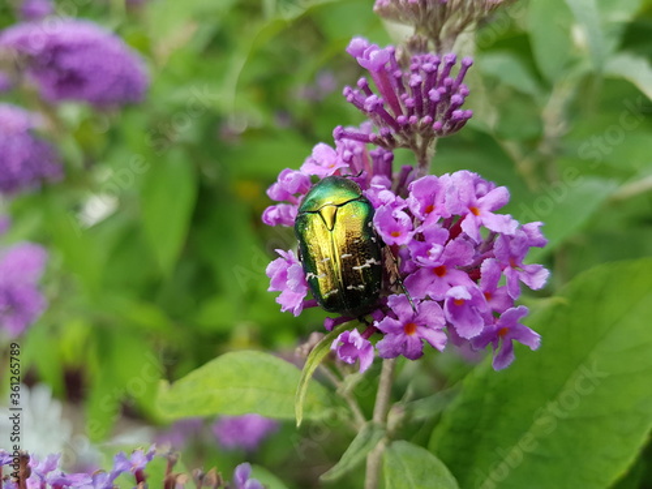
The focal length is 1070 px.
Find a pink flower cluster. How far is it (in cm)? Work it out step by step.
Location: (428, 258)
Edge pixels: (271, 185), (537, 337)
Size in the image = √((537 − 271)² + (337 − 185)²) = 306 px
True size ≈ 3.8 cm
Distance from the camera = focal length × true size ÷ size in the image = 1070 × 3.8 ÷ 306 = 13.3 cm
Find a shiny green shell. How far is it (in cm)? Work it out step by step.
Location: (339, 247)
Edge pixels: (326, 177), (352, 316)
Size in the image = √((352 − 326)² + (316 − 177)²) = 141 px
True size ≈ 1.8 cm
Distance from the camera = focal length × true size ÷ size in the image = 1070 × 1.8 ÷ 141 = 13.7 cm
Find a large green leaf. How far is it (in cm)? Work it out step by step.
Location: (241, 389)
Edge pixels: (159, 390), (325, 389)
Size in the image = √((325 − 159)² + (390 − 389)²) = 166 px
True size ≈ 2.4 cm
Distance from the camera = focal length × true size ÷ size in the image = 1070 × 2.4 ÷ 166 = 15.5 cm
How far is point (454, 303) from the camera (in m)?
0.130
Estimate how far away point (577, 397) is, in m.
0.158
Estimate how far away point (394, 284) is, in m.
0.140
